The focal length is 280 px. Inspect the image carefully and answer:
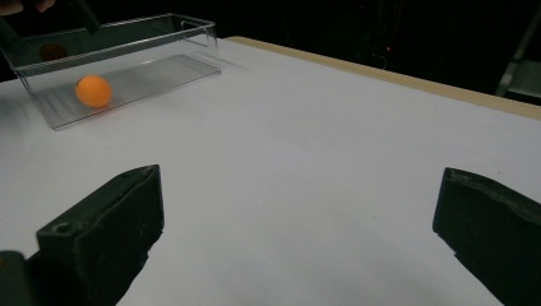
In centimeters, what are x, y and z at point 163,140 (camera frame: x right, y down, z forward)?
(-11.9, -1.3, 31.1)

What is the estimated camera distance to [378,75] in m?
0.458

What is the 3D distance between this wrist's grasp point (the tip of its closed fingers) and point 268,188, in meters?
0.131

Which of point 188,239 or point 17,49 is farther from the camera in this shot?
point 17,49

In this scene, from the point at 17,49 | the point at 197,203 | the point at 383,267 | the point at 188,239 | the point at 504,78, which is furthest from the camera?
the point at 504,78

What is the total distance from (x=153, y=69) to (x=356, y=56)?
4.008 feet

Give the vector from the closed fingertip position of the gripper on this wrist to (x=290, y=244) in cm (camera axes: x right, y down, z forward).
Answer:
(0.5, 5.8, 8.2)

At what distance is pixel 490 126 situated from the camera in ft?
0.981

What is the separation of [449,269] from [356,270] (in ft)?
0.190

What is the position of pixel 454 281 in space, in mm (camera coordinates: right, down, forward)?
(112, 78, 167)

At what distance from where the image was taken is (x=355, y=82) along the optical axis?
1.348 feet

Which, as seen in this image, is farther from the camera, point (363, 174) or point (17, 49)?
point (17, 49)

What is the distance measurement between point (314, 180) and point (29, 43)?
425 mm

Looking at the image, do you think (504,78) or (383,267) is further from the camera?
(504,78)

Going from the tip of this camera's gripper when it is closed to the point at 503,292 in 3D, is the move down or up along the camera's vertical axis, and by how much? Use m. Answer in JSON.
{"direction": "down", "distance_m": 0.029}

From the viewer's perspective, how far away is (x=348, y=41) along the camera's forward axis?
1443mm

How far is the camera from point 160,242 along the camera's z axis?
0.200 m

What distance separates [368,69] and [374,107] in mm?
173

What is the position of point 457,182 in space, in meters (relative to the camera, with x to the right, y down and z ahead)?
(0.054, 0.009, 0.079)

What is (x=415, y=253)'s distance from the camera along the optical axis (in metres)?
0.183

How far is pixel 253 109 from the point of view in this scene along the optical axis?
1.189ft

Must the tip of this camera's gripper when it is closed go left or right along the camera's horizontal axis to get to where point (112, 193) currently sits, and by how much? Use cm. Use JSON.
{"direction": "left", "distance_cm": 4.8}

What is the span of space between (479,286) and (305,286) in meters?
0.103

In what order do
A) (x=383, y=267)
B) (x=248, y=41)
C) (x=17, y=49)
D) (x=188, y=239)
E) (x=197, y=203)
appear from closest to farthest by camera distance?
(x=383, y=267)
(x=188, y=239)
(x=197, y=203)
(x=17, y=49)
(x=248, y=41)

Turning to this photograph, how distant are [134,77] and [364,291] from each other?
0.471 m

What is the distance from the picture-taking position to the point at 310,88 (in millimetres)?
404

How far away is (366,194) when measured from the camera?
0.752ft
